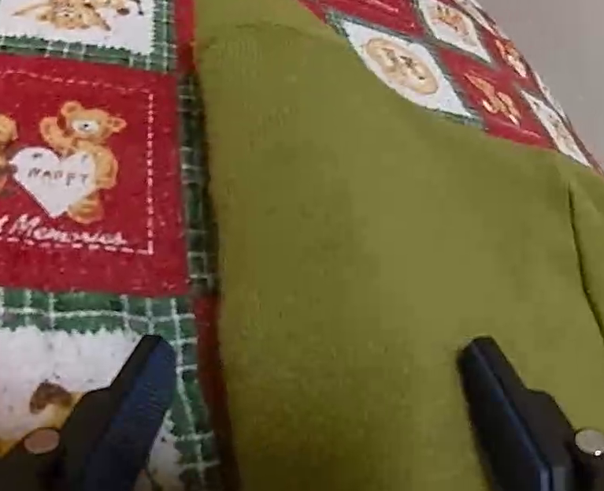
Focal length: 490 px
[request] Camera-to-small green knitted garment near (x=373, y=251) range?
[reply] approximately 10.2 centimeters
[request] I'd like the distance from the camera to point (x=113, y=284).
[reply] approximately 11.5 centimeters
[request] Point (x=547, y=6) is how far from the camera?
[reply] approximately 122.5 centimeters
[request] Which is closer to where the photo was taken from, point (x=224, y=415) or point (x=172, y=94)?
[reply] point (x=224, y=415)
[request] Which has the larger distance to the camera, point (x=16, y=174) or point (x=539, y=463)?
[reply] point (x=16, y=174)
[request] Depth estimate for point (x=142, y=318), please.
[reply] approximately 11.4 centimeters
